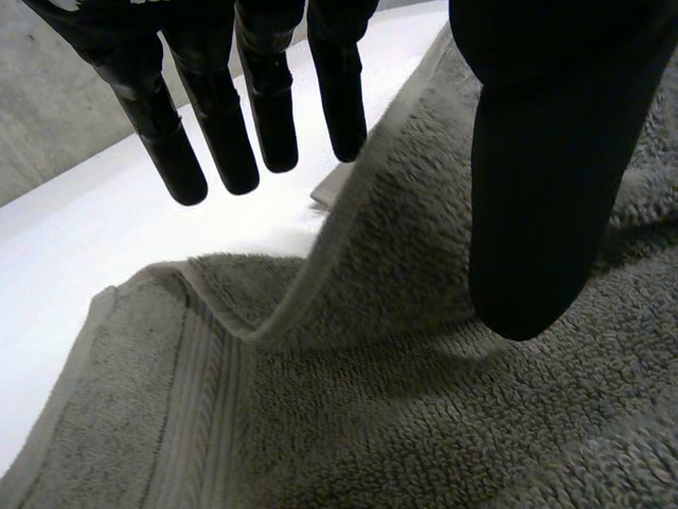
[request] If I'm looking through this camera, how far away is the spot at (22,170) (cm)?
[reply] about 53.9 cm
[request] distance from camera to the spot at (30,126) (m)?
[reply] about 0.535 m
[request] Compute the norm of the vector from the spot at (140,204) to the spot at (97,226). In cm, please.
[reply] about 4.0 cm
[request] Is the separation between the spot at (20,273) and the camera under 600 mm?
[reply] yes
